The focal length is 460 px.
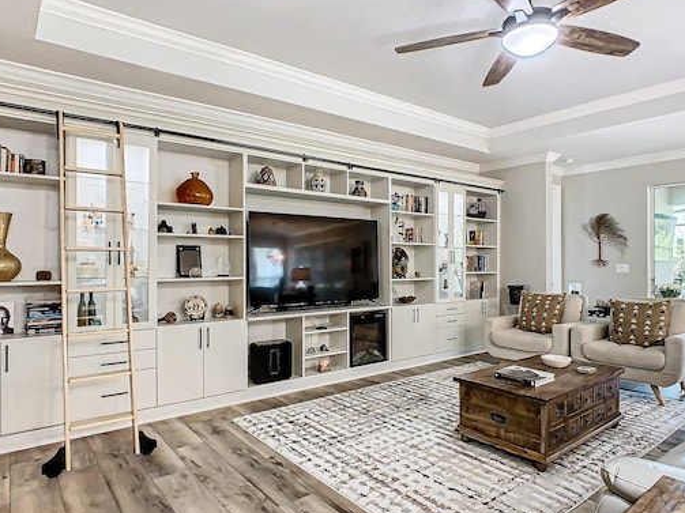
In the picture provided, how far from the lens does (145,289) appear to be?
368 centimetres

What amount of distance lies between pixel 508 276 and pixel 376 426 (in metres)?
3.74

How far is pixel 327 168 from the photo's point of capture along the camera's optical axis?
15.8 ft

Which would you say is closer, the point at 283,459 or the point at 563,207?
the point at 283,459

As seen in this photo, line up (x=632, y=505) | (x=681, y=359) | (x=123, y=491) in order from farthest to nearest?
(x=681, y=359) → (x=123, y=491) → (x=632, y=505)

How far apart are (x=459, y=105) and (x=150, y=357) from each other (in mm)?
3800

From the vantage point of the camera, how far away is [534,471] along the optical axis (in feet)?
8.72

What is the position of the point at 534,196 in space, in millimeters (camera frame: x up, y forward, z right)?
(786, 6008, 2538)

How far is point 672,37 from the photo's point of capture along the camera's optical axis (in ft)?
11.0

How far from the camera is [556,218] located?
22.5 feet

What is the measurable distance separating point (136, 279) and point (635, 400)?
4.38 metres

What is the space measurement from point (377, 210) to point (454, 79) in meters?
1.75

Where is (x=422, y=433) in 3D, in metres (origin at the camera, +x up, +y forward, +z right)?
(-1.28, 3.25, 0.58)

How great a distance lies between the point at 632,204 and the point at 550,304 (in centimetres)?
234

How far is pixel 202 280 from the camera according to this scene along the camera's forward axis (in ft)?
13.4

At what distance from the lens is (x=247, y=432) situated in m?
3.35

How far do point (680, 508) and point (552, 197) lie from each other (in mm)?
5578

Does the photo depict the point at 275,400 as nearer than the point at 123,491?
No

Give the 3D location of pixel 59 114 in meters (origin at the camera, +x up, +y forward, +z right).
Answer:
(1.00, 3.28, -2.00)

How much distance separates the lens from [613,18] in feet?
10.3

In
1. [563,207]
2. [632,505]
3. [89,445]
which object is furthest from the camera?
[563,207]

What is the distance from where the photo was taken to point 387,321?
512 centimetres

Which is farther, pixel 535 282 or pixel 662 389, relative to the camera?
pixel 535 282
